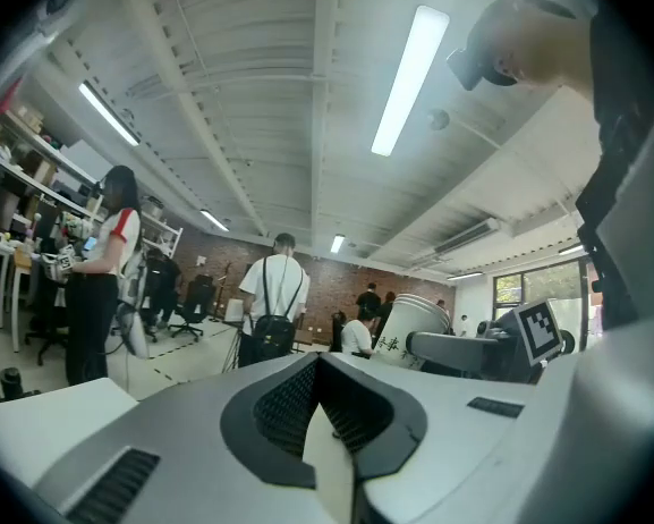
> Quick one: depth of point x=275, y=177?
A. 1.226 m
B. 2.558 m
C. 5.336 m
B
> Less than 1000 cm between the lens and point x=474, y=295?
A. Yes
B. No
A
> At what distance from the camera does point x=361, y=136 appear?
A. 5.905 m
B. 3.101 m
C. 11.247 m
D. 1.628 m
D
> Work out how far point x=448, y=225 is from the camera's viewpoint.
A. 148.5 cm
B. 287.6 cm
B
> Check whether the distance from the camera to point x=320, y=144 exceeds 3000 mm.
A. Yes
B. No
B
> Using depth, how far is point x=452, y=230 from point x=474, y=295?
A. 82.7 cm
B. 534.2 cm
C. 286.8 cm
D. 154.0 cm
C
